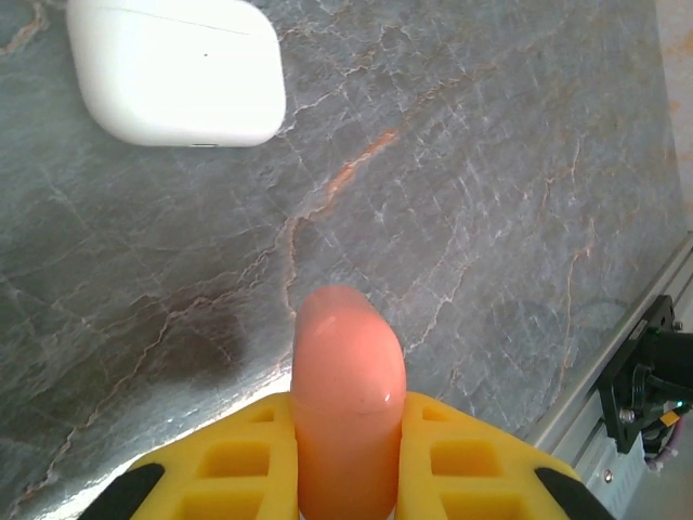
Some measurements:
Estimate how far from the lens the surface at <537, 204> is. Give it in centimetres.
Depth: 28 centimetres.

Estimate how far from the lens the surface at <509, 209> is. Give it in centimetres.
Depth: 26 centimetres.

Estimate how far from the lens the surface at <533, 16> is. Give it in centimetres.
Depth: 30 centimetres.

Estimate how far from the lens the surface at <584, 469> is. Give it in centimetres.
Depth: 31 centimetres.

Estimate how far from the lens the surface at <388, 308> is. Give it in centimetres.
Depth: 19 centimetres.

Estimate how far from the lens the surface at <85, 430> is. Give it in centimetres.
Depth: 11 centimetres.

